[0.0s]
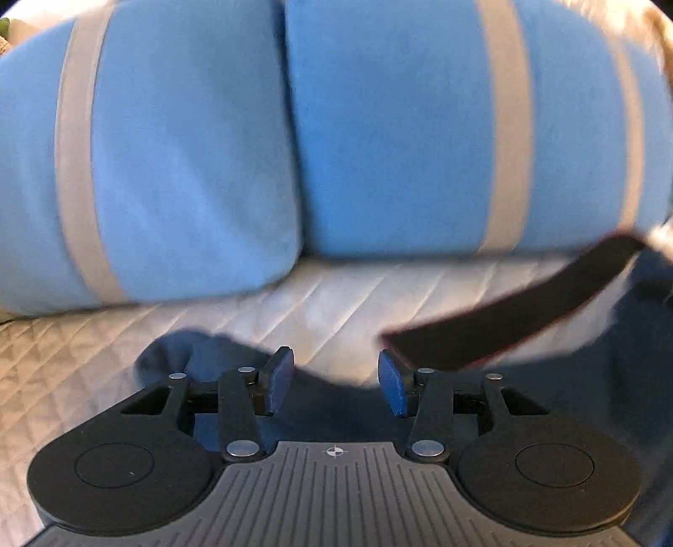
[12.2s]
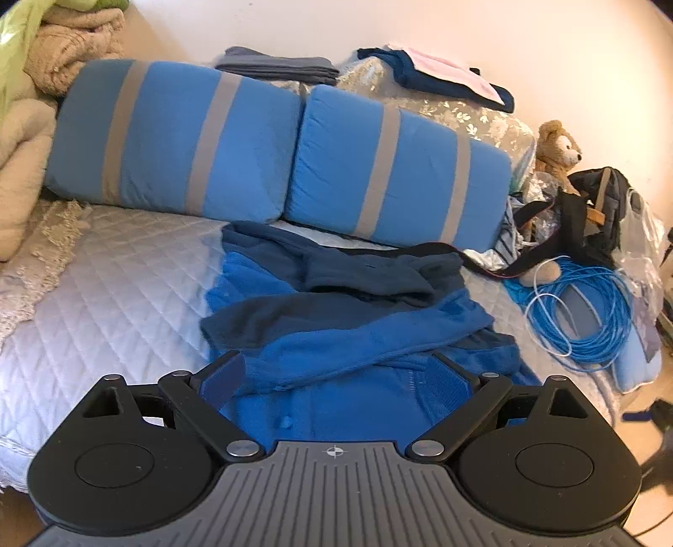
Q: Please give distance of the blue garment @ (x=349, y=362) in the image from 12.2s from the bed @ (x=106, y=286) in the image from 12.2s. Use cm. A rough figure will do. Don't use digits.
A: thirty-nine centimetres
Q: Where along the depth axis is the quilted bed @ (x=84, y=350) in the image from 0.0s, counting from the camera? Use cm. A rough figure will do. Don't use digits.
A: twenty-three centimetres
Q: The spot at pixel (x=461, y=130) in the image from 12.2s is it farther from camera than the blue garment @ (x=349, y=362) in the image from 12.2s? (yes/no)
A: yes
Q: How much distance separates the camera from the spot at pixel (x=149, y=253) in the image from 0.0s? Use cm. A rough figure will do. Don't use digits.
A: twenty-four centimetres
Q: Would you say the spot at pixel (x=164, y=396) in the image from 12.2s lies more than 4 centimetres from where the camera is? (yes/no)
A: yes
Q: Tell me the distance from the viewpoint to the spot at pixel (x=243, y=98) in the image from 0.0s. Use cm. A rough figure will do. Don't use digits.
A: twenty-one centimetres
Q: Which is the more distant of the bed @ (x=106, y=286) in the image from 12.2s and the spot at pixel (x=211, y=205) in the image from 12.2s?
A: the spot at pixel (x=211, y=205) in the image from 12.2s
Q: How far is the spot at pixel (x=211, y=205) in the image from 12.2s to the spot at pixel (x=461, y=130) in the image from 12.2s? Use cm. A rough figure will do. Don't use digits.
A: seventy centimetres
